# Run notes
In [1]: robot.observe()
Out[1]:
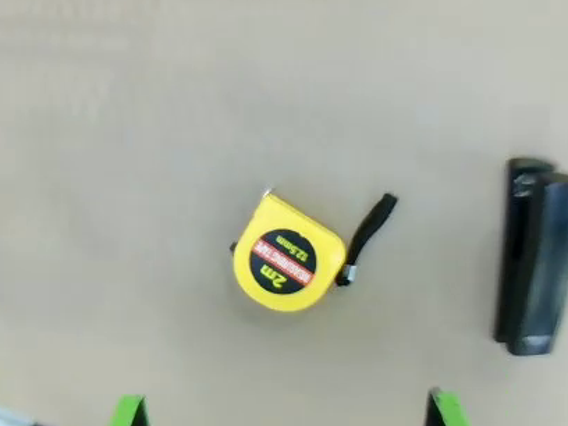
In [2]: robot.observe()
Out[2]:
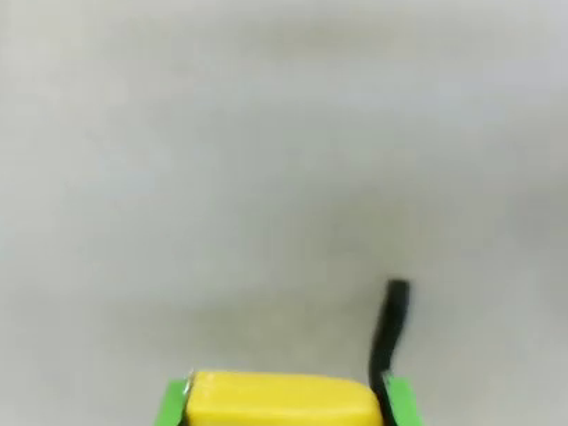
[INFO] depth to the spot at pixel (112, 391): 8 in.
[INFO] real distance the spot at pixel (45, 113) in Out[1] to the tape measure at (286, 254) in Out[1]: 7 in.
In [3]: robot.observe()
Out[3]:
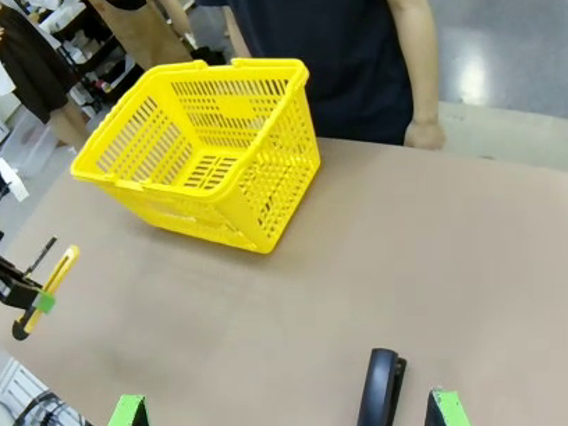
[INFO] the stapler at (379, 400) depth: 20 in.
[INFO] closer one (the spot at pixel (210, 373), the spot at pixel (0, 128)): The spot at pixel (210, 373).
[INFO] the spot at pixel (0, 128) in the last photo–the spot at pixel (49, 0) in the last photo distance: 83 in.
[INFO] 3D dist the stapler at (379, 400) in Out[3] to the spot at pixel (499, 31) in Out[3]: 93 in.
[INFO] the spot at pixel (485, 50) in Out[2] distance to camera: 6 in.
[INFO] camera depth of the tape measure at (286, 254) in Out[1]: 11 in.
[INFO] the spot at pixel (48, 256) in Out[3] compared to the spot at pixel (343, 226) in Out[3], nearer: The spot at pixel (343, 226) in Out[3].
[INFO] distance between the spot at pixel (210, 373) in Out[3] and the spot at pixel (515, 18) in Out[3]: 97 in.
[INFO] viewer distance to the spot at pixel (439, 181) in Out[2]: 7 in.
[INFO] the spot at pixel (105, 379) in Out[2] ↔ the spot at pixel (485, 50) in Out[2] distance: 8 in.
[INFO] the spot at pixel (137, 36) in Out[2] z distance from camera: 6 in.
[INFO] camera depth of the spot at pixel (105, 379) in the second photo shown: 8 in.
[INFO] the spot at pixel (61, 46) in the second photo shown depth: 7 in.
